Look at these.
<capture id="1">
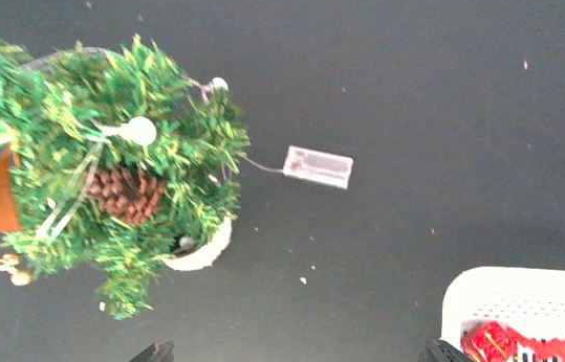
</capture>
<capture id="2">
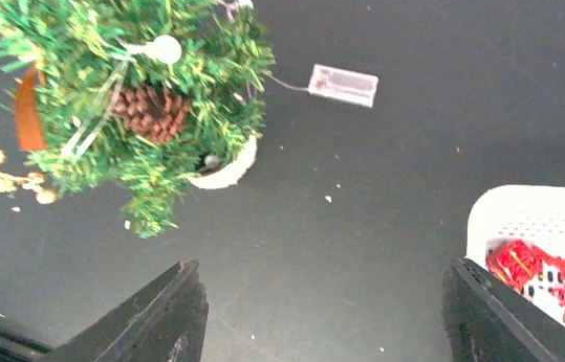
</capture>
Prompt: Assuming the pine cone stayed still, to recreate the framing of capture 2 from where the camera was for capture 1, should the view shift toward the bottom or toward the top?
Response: toward the bottom

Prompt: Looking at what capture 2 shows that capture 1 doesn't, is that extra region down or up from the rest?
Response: down

